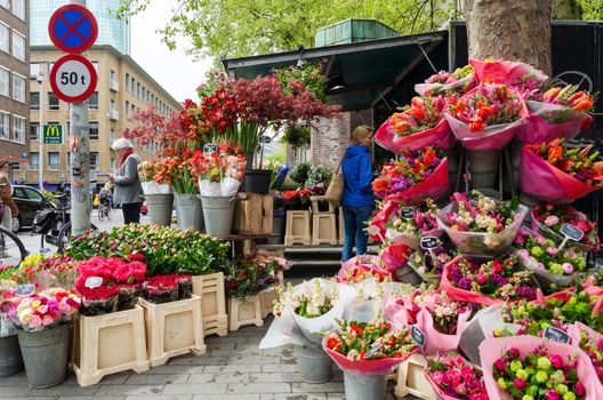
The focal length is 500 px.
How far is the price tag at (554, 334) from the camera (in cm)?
225.8
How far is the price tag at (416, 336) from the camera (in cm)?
280.3
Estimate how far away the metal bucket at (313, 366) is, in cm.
337.3
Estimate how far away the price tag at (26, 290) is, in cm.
342.4
